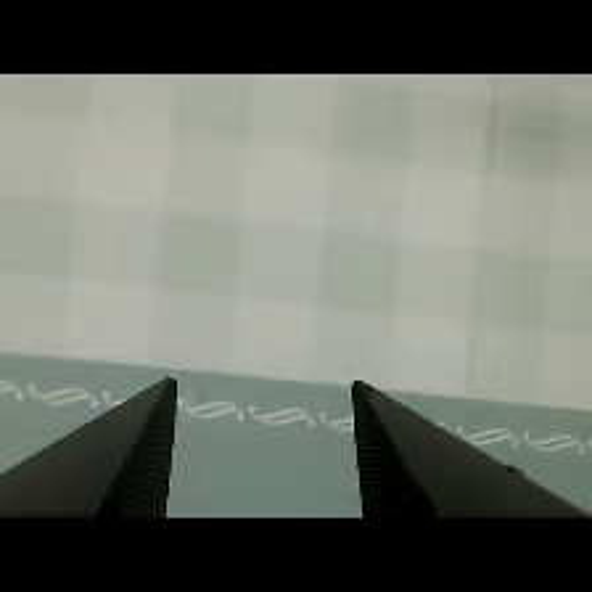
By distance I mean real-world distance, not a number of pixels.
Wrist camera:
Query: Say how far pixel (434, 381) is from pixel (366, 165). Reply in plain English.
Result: The distance is about 11.3cm.
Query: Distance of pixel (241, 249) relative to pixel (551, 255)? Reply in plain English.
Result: 15.6cm
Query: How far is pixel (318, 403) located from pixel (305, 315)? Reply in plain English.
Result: Around 4.3cm.
